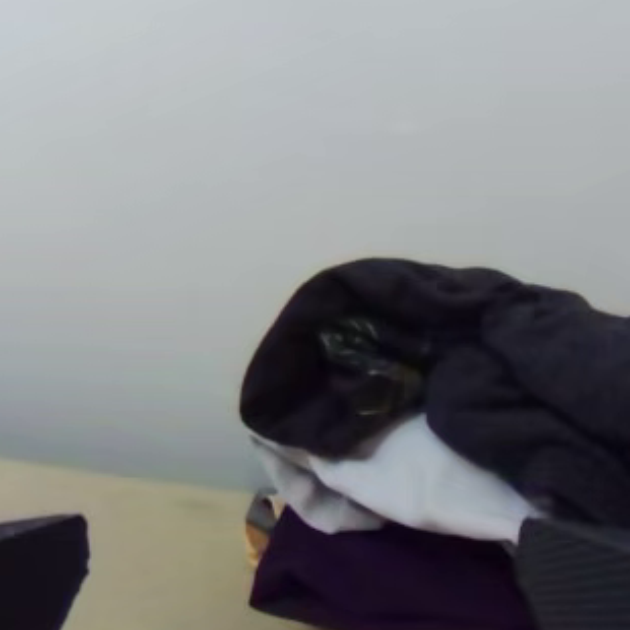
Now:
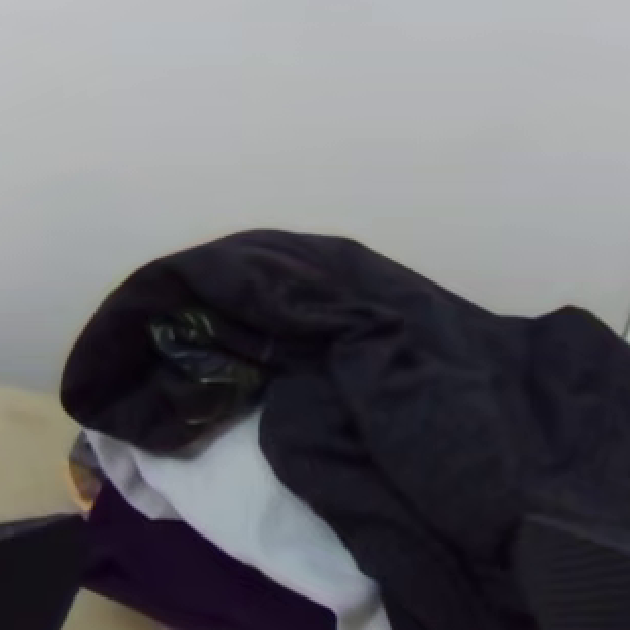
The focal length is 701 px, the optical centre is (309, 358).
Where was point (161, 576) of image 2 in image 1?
[341, 581]
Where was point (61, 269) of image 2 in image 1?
[227, 374]
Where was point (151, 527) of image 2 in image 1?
[332, 541]
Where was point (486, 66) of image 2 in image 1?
[589, 144]
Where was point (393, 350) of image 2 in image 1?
[534, 309]
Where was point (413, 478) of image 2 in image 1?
[568, 392]
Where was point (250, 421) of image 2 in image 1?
[418, 415]
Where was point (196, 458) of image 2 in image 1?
[371, 456]
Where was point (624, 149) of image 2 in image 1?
out of view
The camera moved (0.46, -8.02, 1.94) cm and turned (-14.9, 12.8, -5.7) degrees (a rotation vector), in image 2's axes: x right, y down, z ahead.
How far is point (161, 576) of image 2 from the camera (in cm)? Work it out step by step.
Same point in image 1: (341, 581)
Lens distortion: too large to triangulate
Estimated depth ≈ 29.7 cm
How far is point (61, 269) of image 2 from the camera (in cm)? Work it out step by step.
Same point in image 1: (227, 374)
Lens distortion: too large to triangulate
Estimated depth ≈ 53.6 cm
